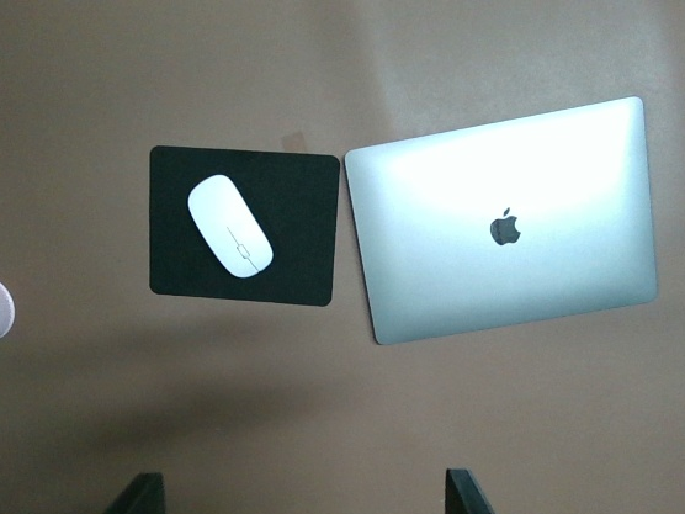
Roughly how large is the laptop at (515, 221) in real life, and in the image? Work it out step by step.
Physical span: about 30.2 cm
Edge pixels: (360, 248), (649, 198)
Span in pixels = sqrt((649 - 360)^2 + (248 - 198)^2) = 293 px
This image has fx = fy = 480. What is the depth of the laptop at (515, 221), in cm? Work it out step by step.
Distance = focal length * physical span / span in pixels = 480 * 30.2 / 293 = 49.5 cm
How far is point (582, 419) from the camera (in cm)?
53.6
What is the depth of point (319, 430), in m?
0.555
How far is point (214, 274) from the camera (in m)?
0.531
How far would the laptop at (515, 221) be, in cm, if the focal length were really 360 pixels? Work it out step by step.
Distance = focal length * physical span / span in pixels = 360 * 30.2 / 293 = 37.1 cm
